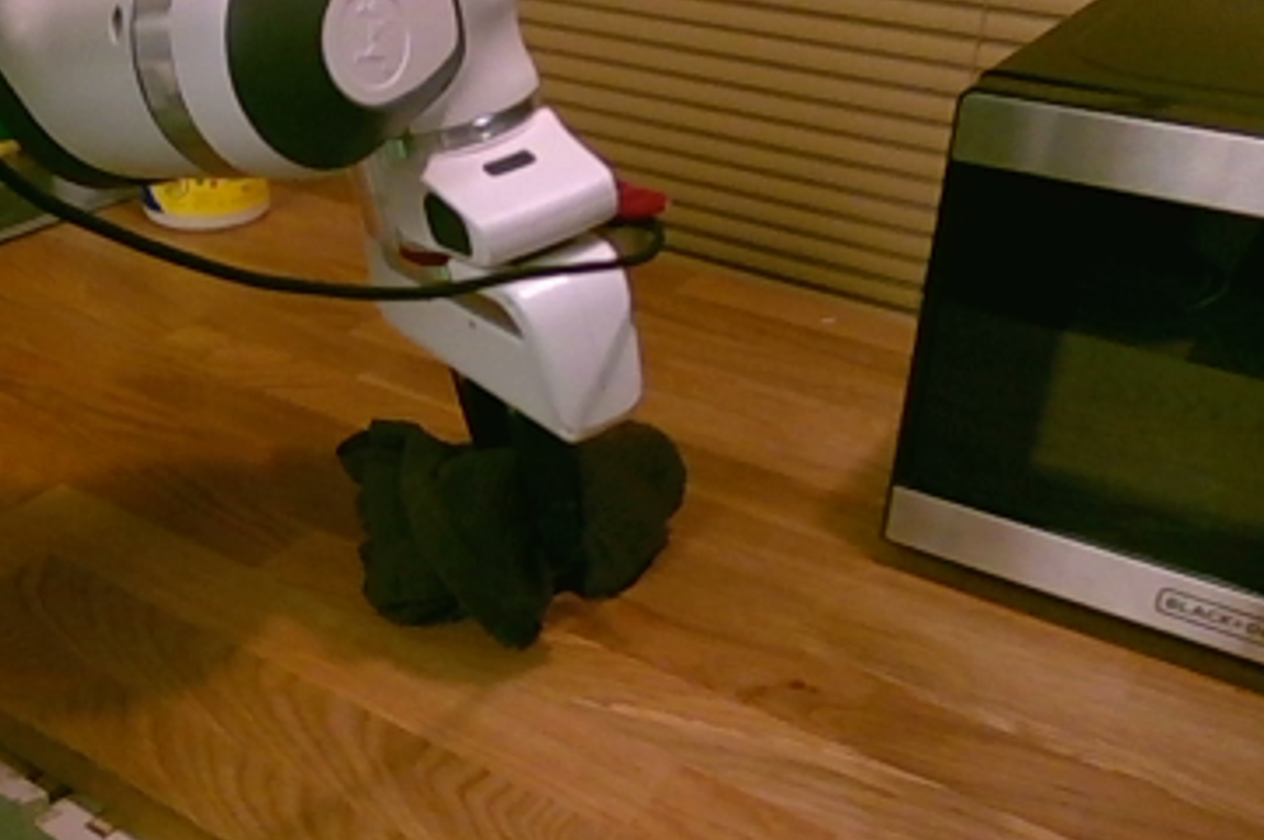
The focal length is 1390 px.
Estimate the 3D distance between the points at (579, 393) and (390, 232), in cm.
10.9
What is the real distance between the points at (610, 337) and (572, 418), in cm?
3.5
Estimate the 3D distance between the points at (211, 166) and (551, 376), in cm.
14.9
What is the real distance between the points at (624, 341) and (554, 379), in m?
0.033
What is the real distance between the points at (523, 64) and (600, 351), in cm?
12.2
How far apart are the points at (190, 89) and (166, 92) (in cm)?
1.3
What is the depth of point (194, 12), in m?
0.455
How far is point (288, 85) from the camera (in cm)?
45.6
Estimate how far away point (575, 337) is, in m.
0.535
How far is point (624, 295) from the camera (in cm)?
54.1
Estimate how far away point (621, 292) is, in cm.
54.0
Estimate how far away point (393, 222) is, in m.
0.571
